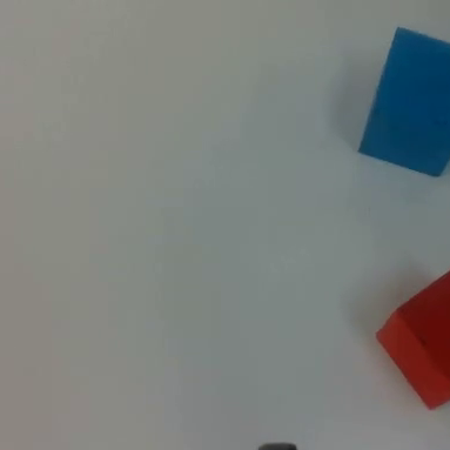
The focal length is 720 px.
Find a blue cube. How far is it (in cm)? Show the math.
Location: (421, 114)
Edges: (404, 165), (444, 41)
Apparent span = √((444 - 404)² + (165 - 41)²) = 130 px
True span ≈ 6.8 cm
Distance from the camera = focal length · true span / apparent span = 720 · 6.8 / 130 = 37.7 cm
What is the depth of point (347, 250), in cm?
39.5
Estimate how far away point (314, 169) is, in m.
0.409
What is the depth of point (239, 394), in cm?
36.3
